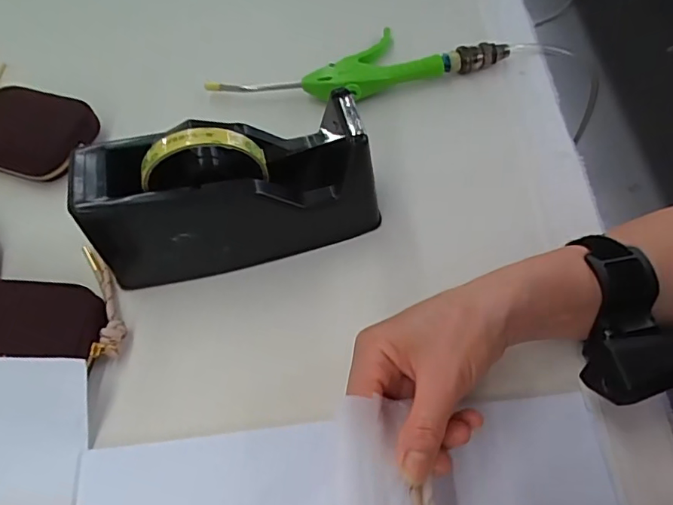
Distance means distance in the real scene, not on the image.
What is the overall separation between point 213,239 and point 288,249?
0.194 feet

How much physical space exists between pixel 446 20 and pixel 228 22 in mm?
281

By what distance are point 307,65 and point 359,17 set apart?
0.459ft

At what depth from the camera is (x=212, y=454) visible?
0.310 meters

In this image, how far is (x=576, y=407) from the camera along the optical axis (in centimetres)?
31.2

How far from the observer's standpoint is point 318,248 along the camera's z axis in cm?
38.5

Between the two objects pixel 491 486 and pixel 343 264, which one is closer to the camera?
pixel 491 486

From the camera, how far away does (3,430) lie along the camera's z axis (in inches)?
12.46

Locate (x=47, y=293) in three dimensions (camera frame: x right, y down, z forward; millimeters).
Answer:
(-204, 29, 354)

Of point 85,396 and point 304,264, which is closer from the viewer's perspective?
point 85,396

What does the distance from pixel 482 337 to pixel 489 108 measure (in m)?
0.280

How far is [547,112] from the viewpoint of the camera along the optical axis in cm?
46.1

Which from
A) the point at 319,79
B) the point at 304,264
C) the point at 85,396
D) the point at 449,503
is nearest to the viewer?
the point at 449,503

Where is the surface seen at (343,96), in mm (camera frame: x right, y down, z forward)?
(5, -106, 339)

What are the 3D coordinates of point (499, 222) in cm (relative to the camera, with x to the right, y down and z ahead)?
(14.0, -2.6, 43.0)

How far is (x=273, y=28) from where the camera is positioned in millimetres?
647

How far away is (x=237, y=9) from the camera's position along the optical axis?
2.067 feet

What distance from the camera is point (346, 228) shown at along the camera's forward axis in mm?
381

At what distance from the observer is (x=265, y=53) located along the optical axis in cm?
70.7

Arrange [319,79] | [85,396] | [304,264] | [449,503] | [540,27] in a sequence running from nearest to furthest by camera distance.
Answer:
[449,503]
[85,396]
[304,264]
[319,79]
[540,27]

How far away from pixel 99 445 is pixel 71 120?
276 millimetres

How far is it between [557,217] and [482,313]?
0.191 m
